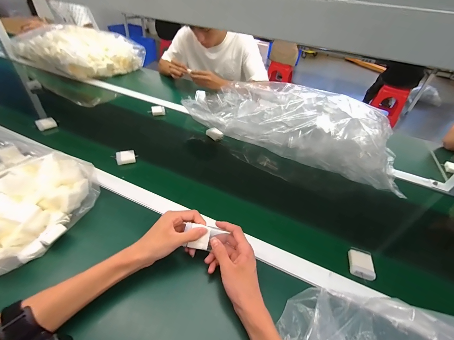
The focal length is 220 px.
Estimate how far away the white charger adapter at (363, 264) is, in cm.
43.5
